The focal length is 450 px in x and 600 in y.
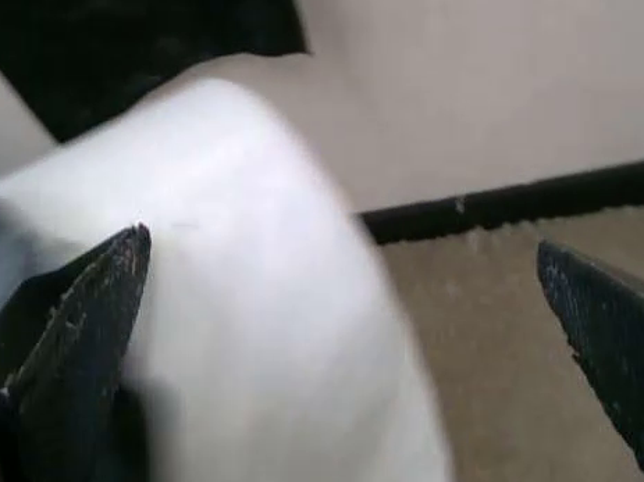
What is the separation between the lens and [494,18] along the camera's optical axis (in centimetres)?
40.8

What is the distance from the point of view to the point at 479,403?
52.8cm

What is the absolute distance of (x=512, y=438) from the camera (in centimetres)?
49.8

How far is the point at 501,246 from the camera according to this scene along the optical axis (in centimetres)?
60.0

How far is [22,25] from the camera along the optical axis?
39.4 cm

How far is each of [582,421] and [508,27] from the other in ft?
0.999

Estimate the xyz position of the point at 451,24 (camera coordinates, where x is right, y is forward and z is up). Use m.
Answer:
(0.116, 0.418, 0.148)

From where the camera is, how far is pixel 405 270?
2.104ft

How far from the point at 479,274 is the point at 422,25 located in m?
0.273

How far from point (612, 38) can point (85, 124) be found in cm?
51.3

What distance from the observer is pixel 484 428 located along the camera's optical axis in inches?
20.25

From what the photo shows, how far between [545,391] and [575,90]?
23.6 cm

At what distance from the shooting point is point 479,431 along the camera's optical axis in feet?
1.690

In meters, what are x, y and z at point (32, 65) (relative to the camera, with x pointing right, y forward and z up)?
(-0.286, 0.417, 0.130)
